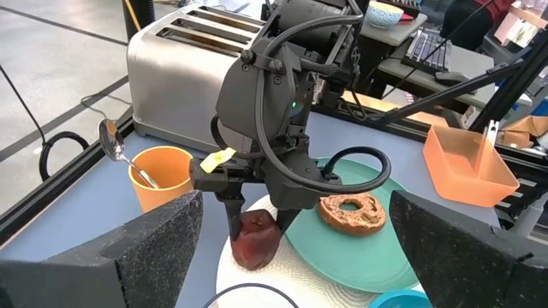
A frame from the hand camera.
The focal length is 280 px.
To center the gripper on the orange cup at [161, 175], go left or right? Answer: left
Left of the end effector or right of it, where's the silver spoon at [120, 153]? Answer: left
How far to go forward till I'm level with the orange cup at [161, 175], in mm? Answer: about 258 mm
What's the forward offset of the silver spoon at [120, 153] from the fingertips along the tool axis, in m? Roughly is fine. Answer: about 0.21 m
